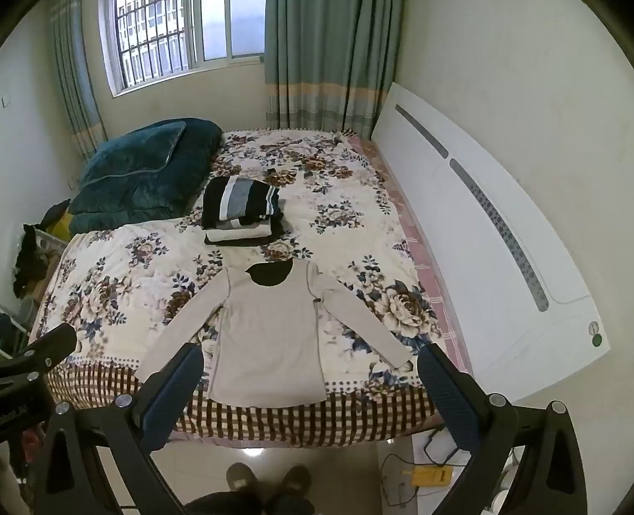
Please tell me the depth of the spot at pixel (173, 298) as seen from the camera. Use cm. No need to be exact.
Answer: It's 71cm away.
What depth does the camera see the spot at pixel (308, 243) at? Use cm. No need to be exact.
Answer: About 88cm from the camera.
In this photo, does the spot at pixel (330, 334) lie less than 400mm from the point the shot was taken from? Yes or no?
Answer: No
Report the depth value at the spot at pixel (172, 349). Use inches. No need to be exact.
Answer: Close to 24in.
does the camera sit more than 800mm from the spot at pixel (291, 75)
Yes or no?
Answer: Yes
